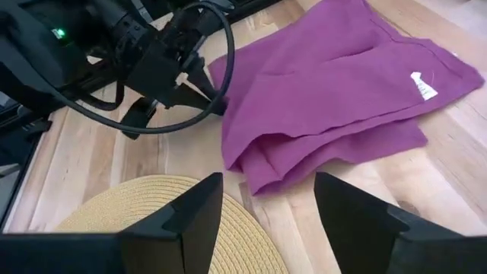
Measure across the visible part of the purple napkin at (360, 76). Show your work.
Actual span ≈ 26.4 cm
Edges: (224, 117), (447, 51)
Apparent span = √((447 - 224)² + (117 - 51)²) = 233 px
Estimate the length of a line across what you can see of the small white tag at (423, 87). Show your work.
Actual span ≈ 3.4 cm
Edges: (411, 73), (431, 97)
Apparent span = √((431 - 411)² + (97 - 73)²) = 31 px
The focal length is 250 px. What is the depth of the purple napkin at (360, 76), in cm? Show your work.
Distance = focal length × actual span / apparent span = 250 × 26.4 / 233 = 28.3 cm
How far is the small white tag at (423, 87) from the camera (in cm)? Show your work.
Distance = focal length × actual span / apparent span = 250 × 3.4 / 31 = 27.4 cm
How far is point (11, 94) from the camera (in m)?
0.472
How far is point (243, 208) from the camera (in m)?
0.250
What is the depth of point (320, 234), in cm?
21.3
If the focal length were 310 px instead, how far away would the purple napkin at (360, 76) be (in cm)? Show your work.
Distance = focal length × actual span / apparent span = 310 × 26.4 / 233 = 35.1 cm
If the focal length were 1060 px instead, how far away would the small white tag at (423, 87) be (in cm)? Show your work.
Distance = focal length × actual span / apparent span = 1060 × 3.4 / 31 = 116.3 cm
